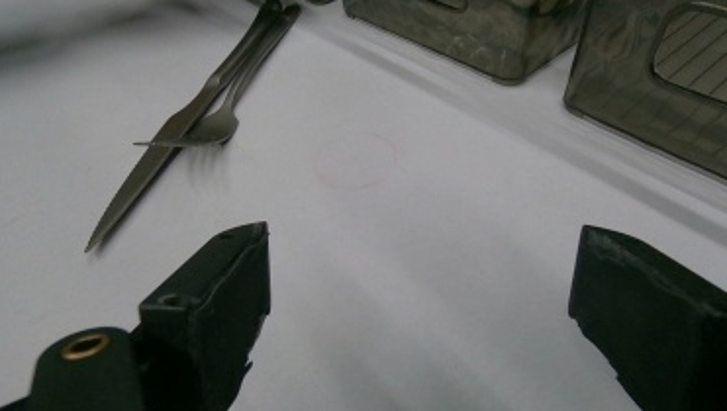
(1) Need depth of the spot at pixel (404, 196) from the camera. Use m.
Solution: That's 0.183 m.
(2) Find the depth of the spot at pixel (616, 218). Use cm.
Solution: It's roughly 16.1 cm from the lens.
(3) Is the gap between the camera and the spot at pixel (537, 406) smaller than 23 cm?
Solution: Yes.
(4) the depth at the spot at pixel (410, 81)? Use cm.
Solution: The camera is 24.2 cm from the spot at pixel (410, 81).
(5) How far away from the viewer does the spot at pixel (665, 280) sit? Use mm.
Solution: 70 mm or so.
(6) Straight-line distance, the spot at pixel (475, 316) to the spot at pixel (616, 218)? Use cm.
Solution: 7.1 cm or so.
